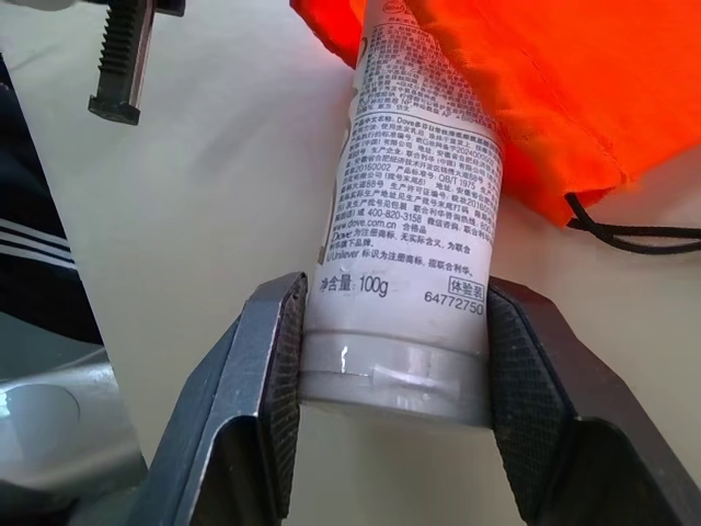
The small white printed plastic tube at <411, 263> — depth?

3.1 inches.

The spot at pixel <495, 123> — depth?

3.9 inches.

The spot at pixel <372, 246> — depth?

3.2 inches.

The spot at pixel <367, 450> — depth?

3.2 inches.

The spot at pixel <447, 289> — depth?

3.1 inches.

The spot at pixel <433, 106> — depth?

3.7 inches.

